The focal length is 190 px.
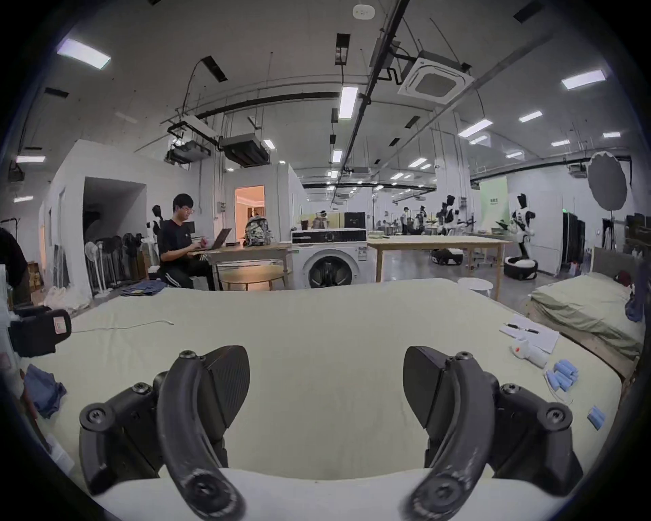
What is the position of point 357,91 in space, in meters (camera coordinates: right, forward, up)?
(0.585, 2.597, 3.073)

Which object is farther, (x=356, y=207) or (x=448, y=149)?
(x=356, y=207)

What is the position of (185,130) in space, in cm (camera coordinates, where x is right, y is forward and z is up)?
(-392.6, 364.1, 365.7)

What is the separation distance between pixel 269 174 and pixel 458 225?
5727mm

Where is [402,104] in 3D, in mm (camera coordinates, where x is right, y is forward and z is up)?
(2599, 4771, 5282)

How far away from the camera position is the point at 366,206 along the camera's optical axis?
26.001ft

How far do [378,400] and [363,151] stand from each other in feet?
31.00

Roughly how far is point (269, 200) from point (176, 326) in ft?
20.14

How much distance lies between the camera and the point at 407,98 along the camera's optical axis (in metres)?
4.41

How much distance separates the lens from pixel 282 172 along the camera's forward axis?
592.0 centimetres

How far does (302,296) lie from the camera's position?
0.87 meters

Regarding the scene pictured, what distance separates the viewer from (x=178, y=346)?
430mm

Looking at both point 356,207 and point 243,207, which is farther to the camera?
point 356,207

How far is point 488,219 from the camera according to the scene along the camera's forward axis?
3.65 meters

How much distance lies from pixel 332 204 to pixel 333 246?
704.1 centimetres

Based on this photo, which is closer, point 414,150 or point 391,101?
point 391,101

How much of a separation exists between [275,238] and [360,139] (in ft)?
19.80

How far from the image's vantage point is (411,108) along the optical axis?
4.95m

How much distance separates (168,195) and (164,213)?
551 millimetres

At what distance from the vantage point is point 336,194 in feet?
26.11

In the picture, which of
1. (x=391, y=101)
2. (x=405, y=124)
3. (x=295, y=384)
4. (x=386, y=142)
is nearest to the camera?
(x=295, y=384)

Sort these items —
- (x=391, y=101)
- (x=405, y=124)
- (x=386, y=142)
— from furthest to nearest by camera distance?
(x=386, y=142), (x=405, y=124), (x=391, y=101)

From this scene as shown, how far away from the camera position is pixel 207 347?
0.45 meters
